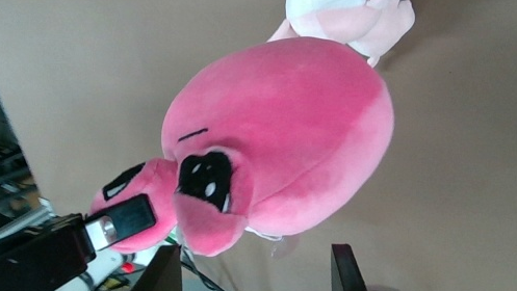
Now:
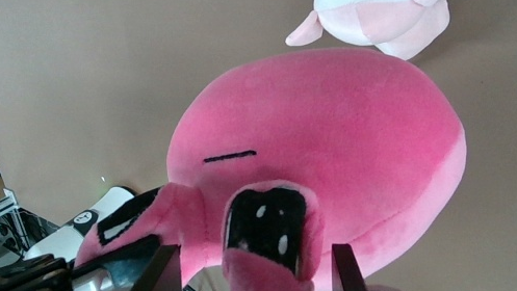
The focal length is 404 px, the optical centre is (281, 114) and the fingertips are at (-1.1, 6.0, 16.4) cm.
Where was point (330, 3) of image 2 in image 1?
[296, 12]
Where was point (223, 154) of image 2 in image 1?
[188, 133]
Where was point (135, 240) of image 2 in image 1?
[129, 197]
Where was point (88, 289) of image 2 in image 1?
[97, 228]
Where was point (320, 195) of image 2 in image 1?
[250, 155]
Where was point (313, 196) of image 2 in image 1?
[238, 155]
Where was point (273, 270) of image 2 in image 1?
[199, 205]
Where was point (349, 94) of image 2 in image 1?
[275, 76]
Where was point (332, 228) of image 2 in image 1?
[263, 180]
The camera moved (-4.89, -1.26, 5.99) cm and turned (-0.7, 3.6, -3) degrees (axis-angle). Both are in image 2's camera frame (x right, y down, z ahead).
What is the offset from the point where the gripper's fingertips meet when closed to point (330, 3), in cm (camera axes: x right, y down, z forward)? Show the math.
Same point in image 1: (296, 12)
Lens distortion: small
Corrected for the turn = (296, 12) rotated by (0.7, -3.6, 3) degrees = (276, 7)
Parallax in x = 276 - 330 = -54 px
Pixels from centre = 276 - 281 = -5 px
Depth = (focal length * move right - pixels from centre * move ahead) / parallax = (404 * (-4.89) - (-5) * 5.99) / (-54) = (-1975.56 - (-29.95)) / (-54) = -1945.61 / (-54) = 36.0 cm
Right of the camera = (x - centre x) * depth / focal length = (330 - 281) * 36.0 / 404 = 4.4 cm
Down from the camera = (y - centre y) * depth / focal length = (3 - 114) * 36.0 / 404 = -9.9 cm
Offset = (right, down, depth) - fingertips = (4.4, -9.9, 36.0) - (-1.1, 6.0, 16.4) = (5.5, -15.9, 19.6) cm
Would closing now pinch that exact spot? no
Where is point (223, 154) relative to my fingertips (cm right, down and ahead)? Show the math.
Same point in image 1: (188, 133)
Lens distortion: small
Corrected for the turn = (188, 133) rotated by (0.7, -3.6, 3) degrees = (160, 123)
Parallax in x = 160 - 223 = -63 px
Pixels from centre = 160 - 281 = -121 px
Depth = (focal length * move right - pixels from centre * move ahead) / parallax = (404 * (-4.89) - (-121) * 5.99) / (-63) = (-1975.56 - (-724.79)) / (-63) = -1250.77 / (-63) = 19.9 cm
Right of the camera = (x - centre x) * depth / focal length = (223 - 281) * 19.9 / 404 = -2.9 cm
Down from the camera = (y - centre y) * depth / focal length = (154 - 114) * 19.9 / 404 = 2.0 cm
Offset = (right, down, depth) - fingertips = (-2.9, 2.0, 19.9) - (-1.1, 6.0, 16.4) = (-1.8, -4.0, 3.5) cm
Would closing now pinch that exact spot? no
